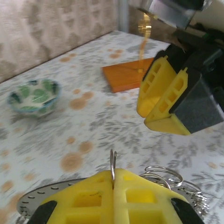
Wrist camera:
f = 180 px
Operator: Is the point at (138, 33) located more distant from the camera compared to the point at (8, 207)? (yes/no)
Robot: Yes.
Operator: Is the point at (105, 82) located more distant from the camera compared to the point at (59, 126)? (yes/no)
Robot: Yes.
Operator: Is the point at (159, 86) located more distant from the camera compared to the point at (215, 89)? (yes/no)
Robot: Yes.
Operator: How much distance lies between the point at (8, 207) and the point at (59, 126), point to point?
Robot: Somewhere around 0.182 m.
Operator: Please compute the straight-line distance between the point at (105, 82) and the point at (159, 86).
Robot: Roughly 0.366 m.
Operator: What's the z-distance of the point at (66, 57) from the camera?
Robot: Depth: 0.675 m.
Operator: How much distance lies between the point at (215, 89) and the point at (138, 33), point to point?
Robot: Roughly 0.797 m.
